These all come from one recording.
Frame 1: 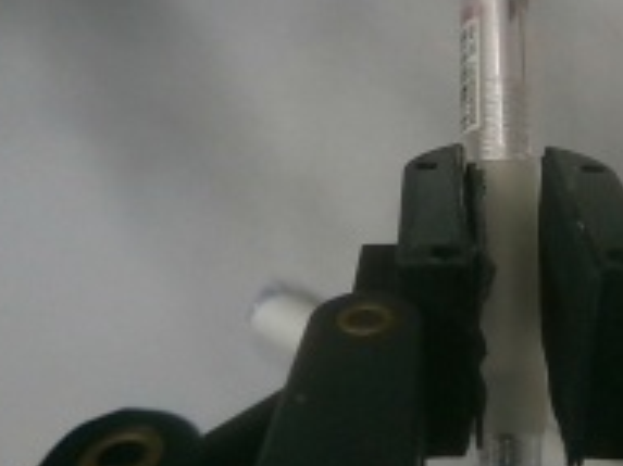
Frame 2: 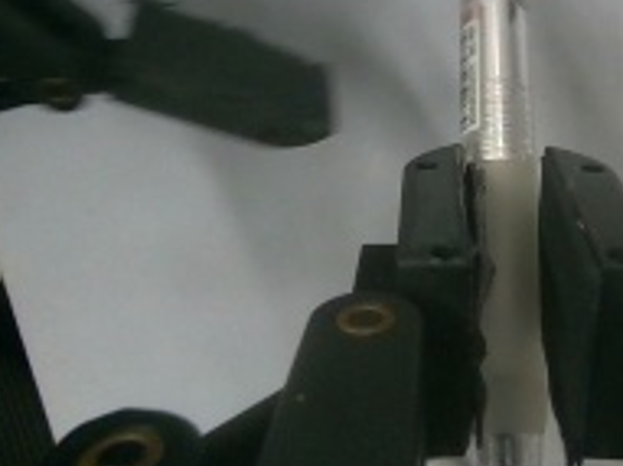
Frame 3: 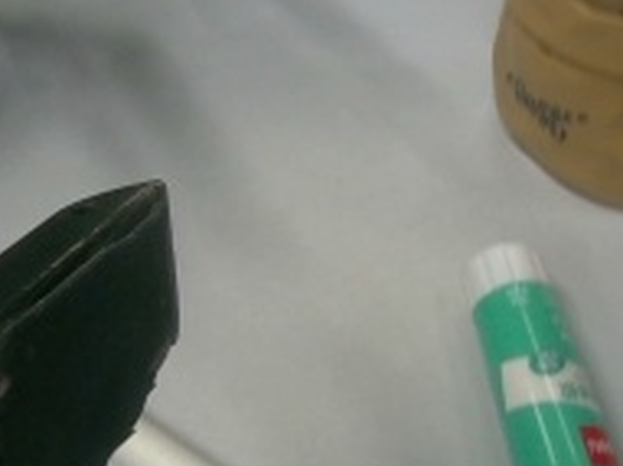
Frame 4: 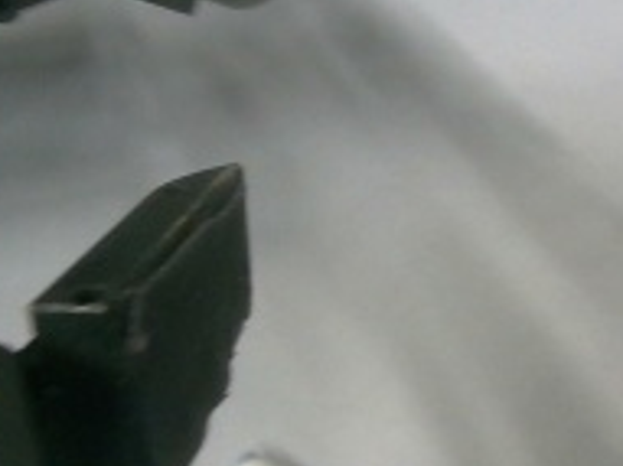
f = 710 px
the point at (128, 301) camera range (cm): 7.1
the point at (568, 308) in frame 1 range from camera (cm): 7.5
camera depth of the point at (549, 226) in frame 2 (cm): 8.4
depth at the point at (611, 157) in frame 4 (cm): 22.3
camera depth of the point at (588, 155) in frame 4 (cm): 22.6
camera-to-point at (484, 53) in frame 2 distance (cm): 9.0
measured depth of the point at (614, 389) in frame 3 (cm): 19.0
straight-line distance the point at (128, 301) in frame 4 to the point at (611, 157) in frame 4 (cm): 19.3
